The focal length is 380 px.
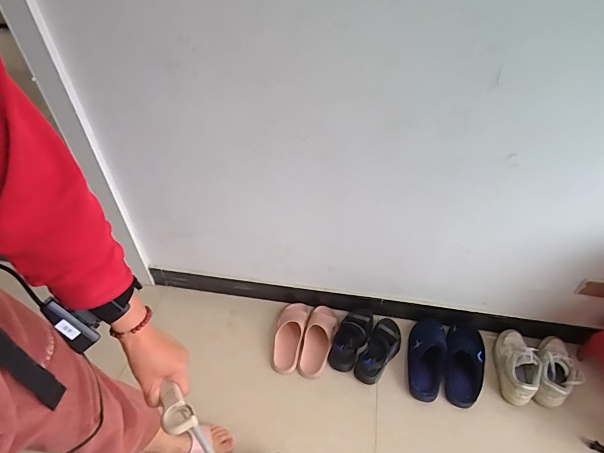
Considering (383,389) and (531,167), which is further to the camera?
(383,389)

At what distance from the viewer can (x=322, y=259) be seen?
122.8cm

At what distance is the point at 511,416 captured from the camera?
1.13 metres

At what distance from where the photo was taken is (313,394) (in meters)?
1.17

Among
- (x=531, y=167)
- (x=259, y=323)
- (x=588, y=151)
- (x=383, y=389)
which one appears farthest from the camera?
(x=259, y=323)

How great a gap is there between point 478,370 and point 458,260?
355mm

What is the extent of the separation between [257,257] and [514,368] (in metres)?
0.87

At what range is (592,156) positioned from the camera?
0.73 metres

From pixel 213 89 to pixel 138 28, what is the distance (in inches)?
7.75

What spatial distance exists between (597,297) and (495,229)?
0.43 metres

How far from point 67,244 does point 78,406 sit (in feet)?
1.18

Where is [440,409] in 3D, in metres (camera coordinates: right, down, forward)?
(0.412, 0.548, 1.128)

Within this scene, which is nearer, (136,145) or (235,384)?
(136,145)

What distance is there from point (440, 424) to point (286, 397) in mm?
458

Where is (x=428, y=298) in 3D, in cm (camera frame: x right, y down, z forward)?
(41.7, 23.9, 124.6)

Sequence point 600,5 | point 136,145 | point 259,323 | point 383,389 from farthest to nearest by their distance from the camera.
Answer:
point 259,323
point 383,389
point 136,145
point 600,5

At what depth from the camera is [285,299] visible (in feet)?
4.56

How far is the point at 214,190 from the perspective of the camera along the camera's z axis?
112.5 centimetres

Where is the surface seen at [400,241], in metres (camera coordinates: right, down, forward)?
(0.292, 0.046, 1.111)

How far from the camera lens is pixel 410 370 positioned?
118.0 centimetres

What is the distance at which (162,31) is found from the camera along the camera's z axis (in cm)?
80.3

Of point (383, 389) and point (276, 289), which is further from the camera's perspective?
point (276, 289)

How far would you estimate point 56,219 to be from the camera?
0.35 metres
